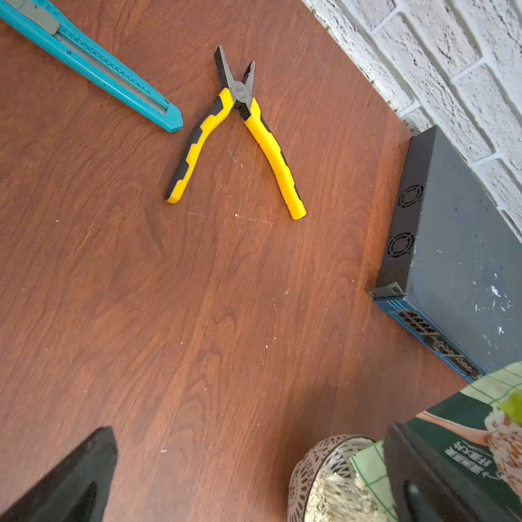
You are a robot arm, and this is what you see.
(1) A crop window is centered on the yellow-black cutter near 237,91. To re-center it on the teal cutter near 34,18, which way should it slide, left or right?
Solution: left
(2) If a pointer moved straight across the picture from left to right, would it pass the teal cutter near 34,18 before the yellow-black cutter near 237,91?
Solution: yes
